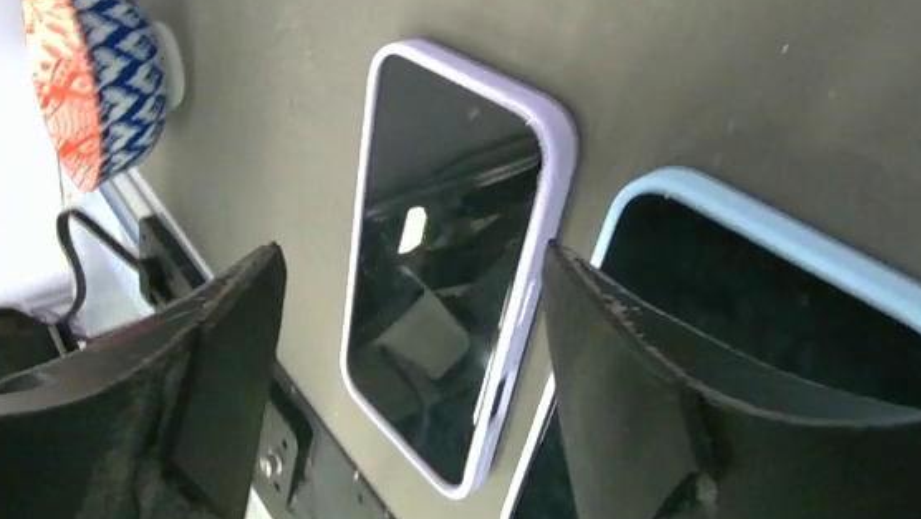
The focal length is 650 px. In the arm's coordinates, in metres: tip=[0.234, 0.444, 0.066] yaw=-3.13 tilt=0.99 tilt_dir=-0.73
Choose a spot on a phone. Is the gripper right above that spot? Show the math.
Phone: pixel (469, 153)
Spot straight below the gripper: (526, 220)
Gap right in the image ≈ -0.021 m
Gap up in the image ≈ 0.014 m
Image right, in the arm's axes = (cos(yaw), sin(yaw)) = (cos(-3.13), sin(-3.13)) = (-1.000, -0.012)
Image up, in the arm's axes = (-sin(yaw), cos(yaw)) = (0.012, -1.000)
Move = gap right × image right + gap up × image up = -0.021 × (-1.000, -0.012) + 0.014 × (0.012, -1.000) = (0.021, -0.014) m
New position = tip + move = (0.234, 0.444) + (0.021, -0.014) = (0.255, 0.430) m
Length of the move = √(0.021² + (-0.014)²) = 0.025 m
Lined up (within 0.02 m)? 0.025 ≥ 0.02, so no
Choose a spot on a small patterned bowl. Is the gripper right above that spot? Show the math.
Small patterned bowl: pixel (108, 70)
Spot straight below the gripper: (526, 220)
Gap right in the image ≈ -0.210 m
Gap up in the image ≈ 0.023 m
Image right, in the arm's axes = (cos(yaw), sin(yaw)) = (cos(-3.13), sin(-3.13)) = (-1.000, -0.012)
Image up, in the arm's axes = (-sin(yaw), cos(yaw)) = (0.012, -1.000)
Move = gap right × image right + gap up × image up = -0.210 × (-1.000, -0.012) + 0.023 × (0.012, -1.000) = (0.210, -0.020) m
New position = tip + move = (0.234, 0.444) + (0.210, -0.020) = (0.444, 0.424) m
Length of the move = √(0.210² + (-0.020)²) = 0.211 m
Lined up (within 0.02 m)? 0.211 ≥ 0.02, so no
